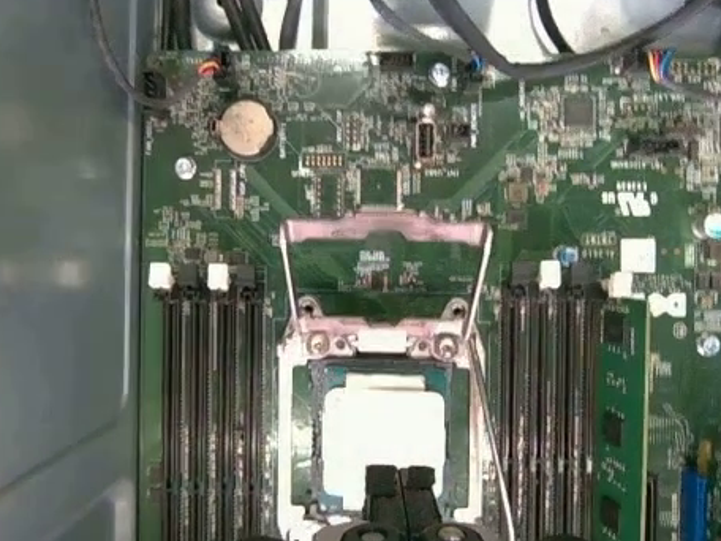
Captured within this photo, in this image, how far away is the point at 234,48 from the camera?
0.810 feet

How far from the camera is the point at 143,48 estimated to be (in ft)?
0.757

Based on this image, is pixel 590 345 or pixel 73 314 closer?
pixel 73 314

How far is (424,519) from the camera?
5.01 inches

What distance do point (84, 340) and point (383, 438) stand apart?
0.106 meters

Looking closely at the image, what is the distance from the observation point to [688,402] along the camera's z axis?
0.231m

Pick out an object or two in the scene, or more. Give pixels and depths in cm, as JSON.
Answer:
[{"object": "cpu cover", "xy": [381, 258], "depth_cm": 23.2}, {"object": "green motherboard", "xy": [369, 165], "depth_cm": 23.2}, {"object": "socket", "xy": [298, 432], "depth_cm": 23.3}]

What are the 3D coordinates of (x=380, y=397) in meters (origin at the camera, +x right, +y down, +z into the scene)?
(0.007, 0.045, 0.225)

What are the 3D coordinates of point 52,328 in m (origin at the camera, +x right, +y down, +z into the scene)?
(-0.087, 0.016, 0.178)

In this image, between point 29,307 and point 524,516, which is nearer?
point 29,307

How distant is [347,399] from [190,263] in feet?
0.239

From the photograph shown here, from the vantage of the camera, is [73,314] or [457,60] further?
[457,60]

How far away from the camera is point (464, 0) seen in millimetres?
243

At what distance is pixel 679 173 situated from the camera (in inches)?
9.02

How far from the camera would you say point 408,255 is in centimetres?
23.2

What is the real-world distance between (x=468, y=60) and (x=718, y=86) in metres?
0.093

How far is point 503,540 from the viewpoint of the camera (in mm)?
232

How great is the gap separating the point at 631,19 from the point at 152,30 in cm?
18.7
